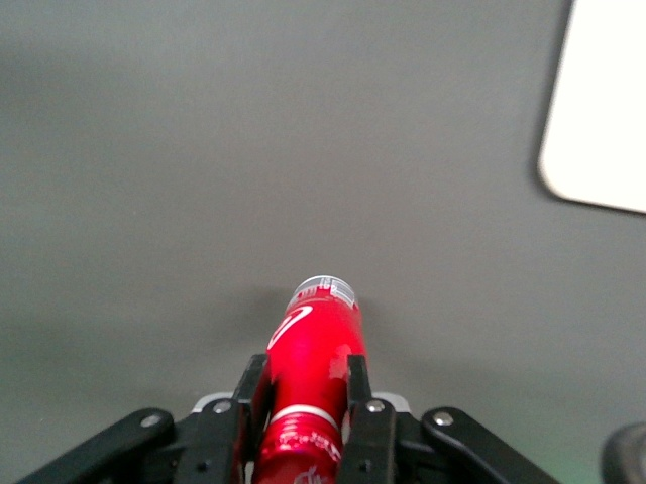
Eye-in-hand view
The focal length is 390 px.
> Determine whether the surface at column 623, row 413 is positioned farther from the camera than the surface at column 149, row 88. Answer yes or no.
yes
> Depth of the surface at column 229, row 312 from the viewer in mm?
About 367 mm.
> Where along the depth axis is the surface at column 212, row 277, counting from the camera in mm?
Estimated at 362 mm.
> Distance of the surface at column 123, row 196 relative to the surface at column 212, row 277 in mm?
The distance is about 108 mm.
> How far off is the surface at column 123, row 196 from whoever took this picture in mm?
Around 348 mm.
